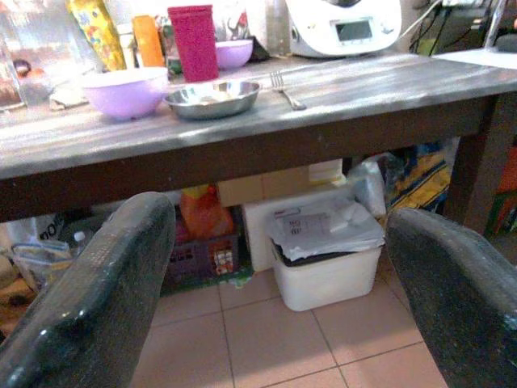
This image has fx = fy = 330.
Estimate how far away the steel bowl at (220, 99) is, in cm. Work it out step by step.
Real span ≈ 13.2 cm
Opposite edges: (168, 104), (256, 96)
Span in the image = √((256 − 168)² + (104 − 96)²) = 88 px
Depth = focal length × real span / span in the image = 330 × 13.2 / 88 = 49.5 cm
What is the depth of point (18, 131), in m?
0.578
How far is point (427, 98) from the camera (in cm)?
49.5
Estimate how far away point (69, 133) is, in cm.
53.1
